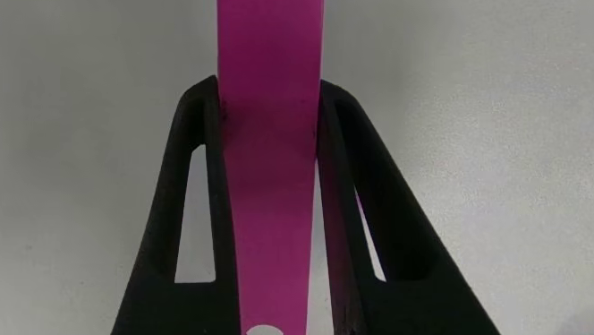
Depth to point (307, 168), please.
approx. 4.8 inches
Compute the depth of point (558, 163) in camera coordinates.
approx. 6.3 inches
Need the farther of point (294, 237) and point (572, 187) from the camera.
point (572, 187)
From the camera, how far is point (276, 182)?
approx. 4.9 inches
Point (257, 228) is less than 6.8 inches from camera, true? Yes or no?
yes
